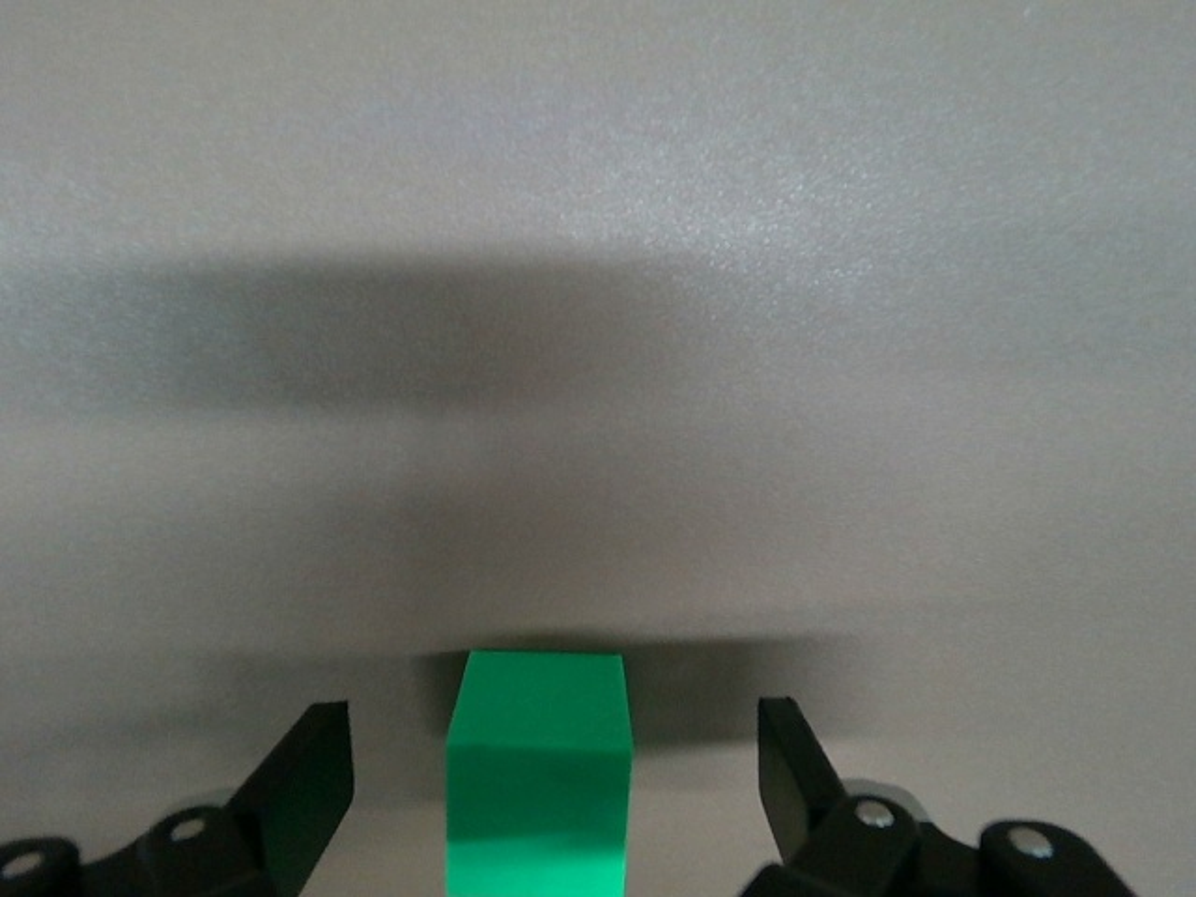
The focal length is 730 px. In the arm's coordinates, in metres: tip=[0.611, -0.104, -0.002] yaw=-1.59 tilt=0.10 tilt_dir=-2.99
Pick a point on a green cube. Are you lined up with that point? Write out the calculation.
Green cube: pixel (539, 767)
Spot straight below the gripper: (555, 714)
Error right in the picture ≈ -0.001 m
Error up in the picture ≈ 0.010 m (measured parallel to the ground, though from here the point appears below the landing spot)
Picture right, in the arm's axes = (cos(yaw), sin(yaw)) = (cos(-1.59), sin(-1.59)) = (-0.019, -1.000)
Picture up, in the arm's axes = (-sin(yaw), cos(yaw)) = (1.000, -0.019)
Move = error right × picture right + error up × picture up = -0.001 × (-0.019, -1.000) + 0.010 × (1.000, -0.019) = (0.010, 0.001) m
Goal = tip + move = (0.611, -0.104) + (0.010, 0.001) = (0.621, -0.103) m
Distance to move = √(0.010² + 0.001²) = 0.010 m
Lined up (within 0.02 m)? 0.010 < 0.02, so yes
